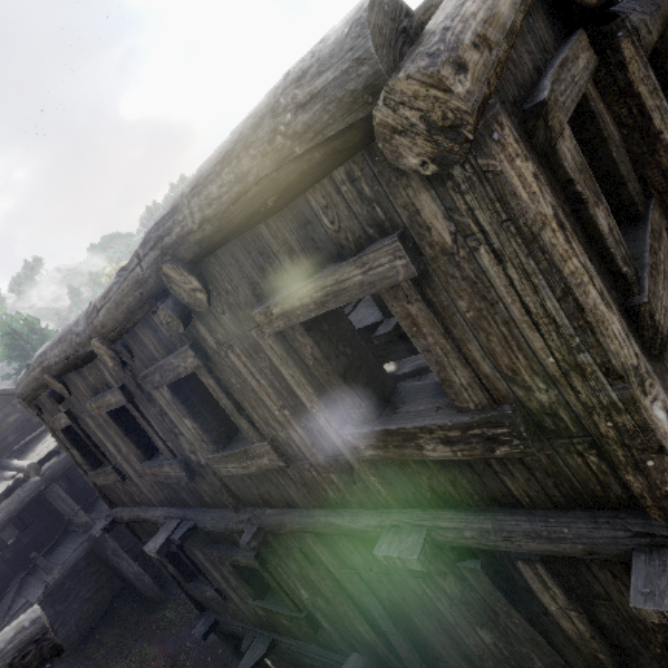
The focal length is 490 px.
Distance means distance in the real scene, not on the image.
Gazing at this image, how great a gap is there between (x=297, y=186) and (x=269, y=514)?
3.83 meters

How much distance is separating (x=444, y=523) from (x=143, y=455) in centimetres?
463

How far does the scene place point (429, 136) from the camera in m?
2.11

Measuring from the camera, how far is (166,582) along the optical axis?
15559 millimetres

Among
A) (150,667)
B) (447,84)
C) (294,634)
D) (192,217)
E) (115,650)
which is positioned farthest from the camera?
(115,650)

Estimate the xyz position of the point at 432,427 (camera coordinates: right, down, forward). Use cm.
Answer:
(60, 58, 310)

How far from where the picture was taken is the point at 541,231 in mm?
2243

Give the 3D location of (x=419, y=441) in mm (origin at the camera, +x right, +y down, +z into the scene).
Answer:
(552, 703, 3236)

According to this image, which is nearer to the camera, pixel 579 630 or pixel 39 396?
pixel 579 630

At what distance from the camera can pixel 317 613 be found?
6.13 meters

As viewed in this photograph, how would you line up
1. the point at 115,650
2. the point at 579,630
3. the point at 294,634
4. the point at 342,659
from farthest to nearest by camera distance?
the point at 115,650 → the point at 294,634 → the point at 342,659 → the point at 579,630

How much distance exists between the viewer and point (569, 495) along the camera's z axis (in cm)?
299

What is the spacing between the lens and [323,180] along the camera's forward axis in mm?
2630

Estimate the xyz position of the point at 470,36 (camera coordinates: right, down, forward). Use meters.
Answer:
(0.59, -1.29, 2.21)

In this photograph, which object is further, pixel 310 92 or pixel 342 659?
pixel 342 659

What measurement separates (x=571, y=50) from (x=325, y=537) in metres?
4.41

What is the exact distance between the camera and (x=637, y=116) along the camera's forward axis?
3.54 metres

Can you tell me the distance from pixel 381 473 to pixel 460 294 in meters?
1.86

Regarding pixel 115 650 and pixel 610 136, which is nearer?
pixel 610 136

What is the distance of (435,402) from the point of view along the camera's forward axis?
325 cm

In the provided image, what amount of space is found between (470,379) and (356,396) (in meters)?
0.90

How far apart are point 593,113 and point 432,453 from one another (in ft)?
7.88

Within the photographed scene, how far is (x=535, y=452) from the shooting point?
9.06 ft
